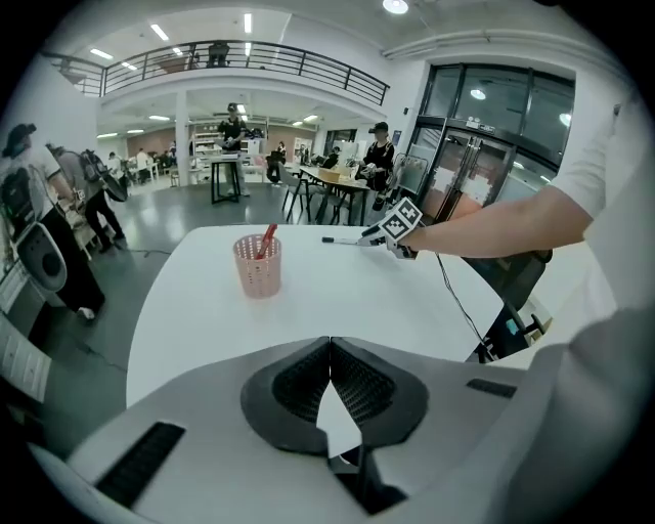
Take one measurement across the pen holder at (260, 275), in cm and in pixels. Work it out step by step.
Actual size ≈ 12.5 cm
Edges: (257, 234), (257, 297)
Size in pixels = 297 - 234 = 63 px
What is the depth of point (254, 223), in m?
2.044
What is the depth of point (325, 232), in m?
0.581
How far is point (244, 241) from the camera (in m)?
0.276
